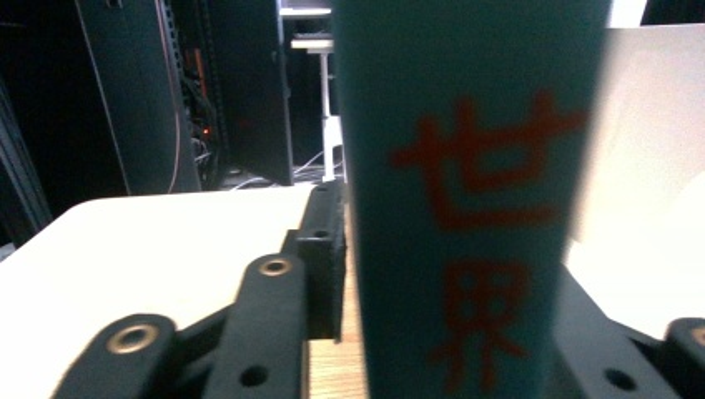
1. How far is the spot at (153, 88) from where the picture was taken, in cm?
Roughly 121.7 cm
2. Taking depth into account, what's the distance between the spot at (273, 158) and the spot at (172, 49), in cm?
Roughly 64.8 cm
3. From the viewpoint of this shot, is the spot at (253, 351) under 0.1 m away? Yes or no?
Yes
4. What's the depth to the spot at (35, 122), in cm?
Roughly 113.3 cm
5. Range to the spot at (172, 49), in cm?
Roughly 119.3 cm
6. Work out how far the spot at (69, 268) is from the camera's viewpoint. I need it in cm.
Roughly 29.0 cm
